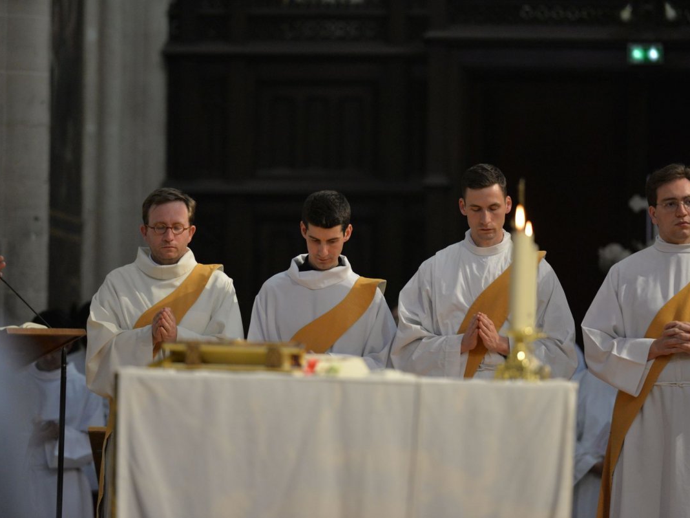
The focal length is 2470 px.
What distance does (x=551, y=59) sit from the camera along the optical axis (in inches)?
765

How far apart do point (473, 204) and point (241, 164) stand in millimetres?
9820

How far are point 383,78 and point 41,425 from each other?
6258 mm

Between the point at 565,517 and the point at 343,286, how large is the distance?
403cm

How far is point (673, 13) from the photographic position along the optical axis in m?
19.3

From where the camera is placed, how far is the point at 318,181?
2033cm

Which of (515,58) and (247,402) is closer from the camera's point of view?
(247,402)

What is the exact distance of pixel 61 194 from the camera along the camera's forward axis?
1839 cm

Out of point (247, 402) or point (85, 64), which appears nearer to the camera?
point (247, 402)

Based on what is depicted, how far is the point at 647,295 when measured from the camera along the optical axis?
421 inches

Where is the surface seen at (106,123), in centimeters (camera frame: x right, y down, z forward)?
(-196, -112, 2030)

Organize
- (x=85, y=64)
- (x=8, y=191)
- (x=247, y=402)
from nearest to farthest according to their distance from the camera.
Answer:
(x=247, y=402)
(x=8, y=191)
(x=85, y=64)

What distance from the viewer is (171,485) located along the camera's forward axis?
23.9 feet

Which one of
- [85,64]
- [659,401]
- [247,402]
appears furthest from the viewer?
[85,64]

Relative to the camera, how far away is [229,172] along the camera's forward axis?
67.1ft

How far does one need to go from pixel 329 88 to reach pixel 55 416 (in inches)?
235

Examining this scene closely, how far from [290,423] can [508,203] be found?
3.86 metres

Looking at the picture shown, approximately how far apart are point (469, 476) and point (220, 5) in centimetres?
1360

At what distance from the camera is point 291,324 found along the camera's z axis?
11.1m

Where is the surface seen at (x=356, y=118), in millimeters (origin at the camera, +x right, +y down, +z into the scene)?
(100, -1169, 20578)

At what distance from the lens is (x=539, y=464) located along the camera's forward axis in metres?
7.24

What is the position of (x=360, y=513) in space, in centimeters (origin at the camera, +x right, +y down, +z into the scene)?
(5, 74, 722)
